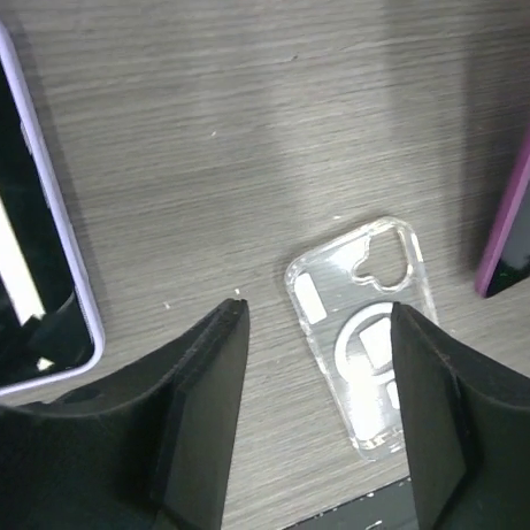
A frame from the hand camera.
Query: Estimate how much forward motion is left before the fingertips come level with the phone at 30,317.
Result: 2 centimetres.
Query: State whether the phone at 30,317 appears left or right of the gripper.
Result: Left.
